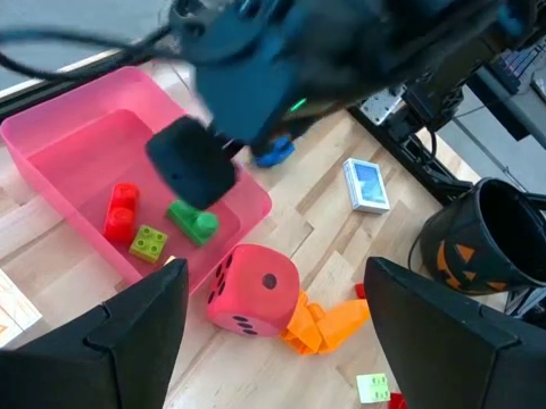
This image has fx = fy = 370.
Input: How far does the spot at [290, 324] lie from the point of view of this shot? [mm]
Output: 435 mm
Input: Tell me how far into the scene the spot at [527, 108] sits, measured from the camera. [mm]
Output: 1025 mm
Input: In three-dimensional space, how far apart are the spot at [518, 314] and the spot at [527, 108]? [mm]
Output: 614 mm
